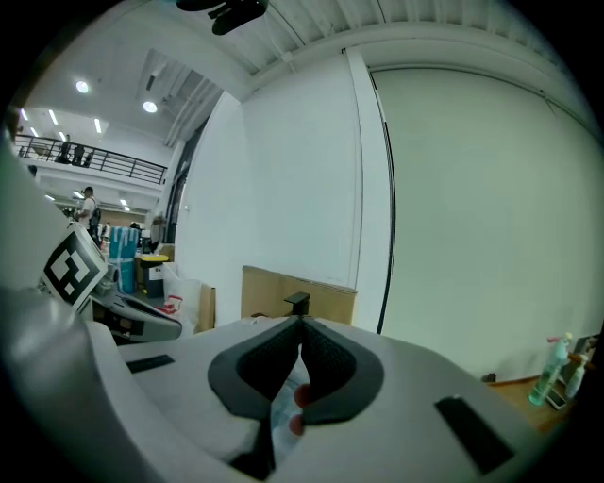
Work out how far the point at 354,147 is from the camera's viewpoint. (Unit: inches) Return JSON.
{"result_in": 21.0}
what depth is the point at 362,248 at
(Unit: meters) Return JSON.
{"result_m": 0.461}
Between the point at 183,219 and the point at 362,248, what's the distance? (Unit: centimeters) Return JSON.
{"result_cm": 212.8}
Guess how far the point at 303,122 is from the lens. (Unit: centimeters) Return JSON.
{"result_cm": 69.2}
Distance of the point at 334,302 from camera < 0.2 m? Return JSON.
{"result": false}
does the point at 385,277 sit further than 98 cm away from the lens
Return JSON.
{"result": false}
